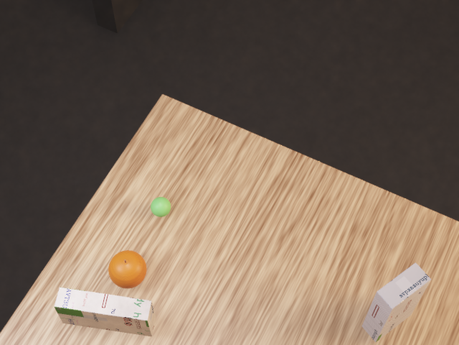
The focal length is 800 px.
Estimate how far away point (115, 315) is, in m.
1.39
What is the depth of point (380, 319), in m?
1.38
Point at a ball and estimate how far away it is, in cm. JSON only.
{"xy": [161, 206], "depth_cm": 155.4}
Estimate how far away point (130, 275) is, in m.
1.46
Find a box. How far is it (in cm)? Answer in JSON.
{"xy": [105, 311], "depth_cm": 139.6}
